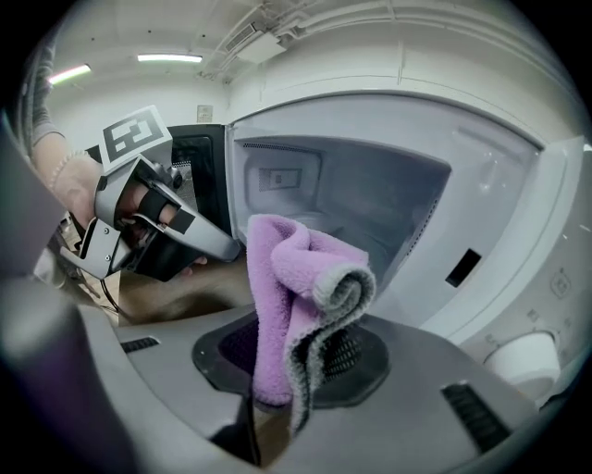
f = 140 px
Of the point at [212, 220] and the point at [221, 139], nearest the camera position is the point at [221, 139].
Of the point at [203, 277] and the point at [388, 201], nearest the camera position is the point at [203, 277].
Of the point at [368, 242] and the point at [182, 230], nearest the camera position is the point at [182, 230].
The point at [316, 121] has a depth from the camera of 9.0 cm.
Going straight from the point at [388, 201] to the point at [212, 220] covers 39.0 cm.
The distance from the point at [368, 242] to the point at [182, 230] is 34.4 cm.
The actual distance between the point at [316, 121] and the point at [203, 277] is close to 29.2 cm.
